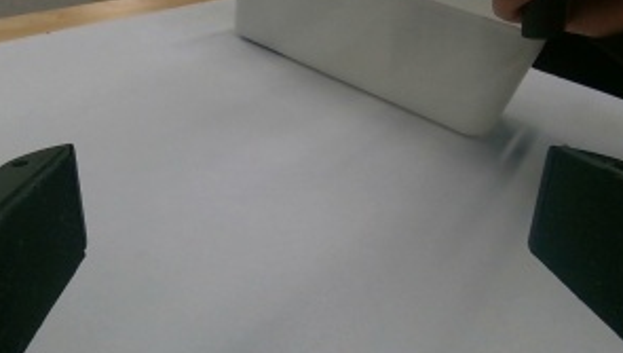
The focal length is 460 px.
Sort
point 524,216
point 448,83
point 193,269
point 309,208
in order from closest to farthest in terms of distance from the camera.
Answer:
point 193,269
point 309,208
point 524,216
point 448,83

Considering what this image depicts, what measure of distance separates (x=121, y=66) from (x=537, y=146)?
0.351 metres

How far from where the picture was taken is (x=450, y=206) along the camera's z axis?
0.310 meters

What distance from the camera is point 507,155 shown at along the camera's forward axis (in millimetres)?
379

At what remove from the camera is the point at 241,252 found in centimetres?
23.6

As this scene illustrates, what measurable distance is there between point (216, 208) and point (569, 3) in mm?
251

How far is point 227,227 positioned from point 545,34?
0.740 ft

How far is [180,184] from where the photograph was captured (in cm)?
26.6

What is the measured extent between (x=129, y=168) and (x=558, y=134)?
0.364 metres

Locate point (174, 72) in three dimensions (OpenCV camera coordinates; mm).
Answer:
(-116, -87, 372)

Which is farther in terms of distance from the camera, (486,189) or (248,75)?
(248,75)

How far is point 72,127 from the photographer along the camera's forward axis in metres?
0.284

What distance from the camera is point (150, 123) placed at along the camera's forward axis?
308 millimetres

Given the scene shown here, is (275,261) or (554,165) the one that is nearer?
(554,165)

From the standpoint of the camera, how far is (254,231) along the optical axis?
250 millimetres

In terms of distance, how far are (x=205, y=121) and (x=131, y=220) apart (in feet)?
0.367

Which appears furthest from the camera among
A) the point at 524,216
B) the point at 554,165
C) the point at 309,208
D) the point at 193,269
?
the point at 524,216

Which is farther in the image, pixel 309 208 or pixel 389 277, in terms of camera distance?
pixel 309 208

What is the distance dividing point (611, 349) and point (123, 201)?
0.258m

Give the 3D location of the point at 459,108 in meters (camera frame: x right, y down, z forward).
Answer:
(0.115, -0.054, 0.377)

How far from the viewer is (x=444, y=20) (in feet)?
1.145

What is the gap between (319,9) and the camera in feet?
1.295

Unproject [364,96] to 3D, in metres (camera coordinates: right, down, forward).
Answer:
(0.045, -0.071, 0.410)
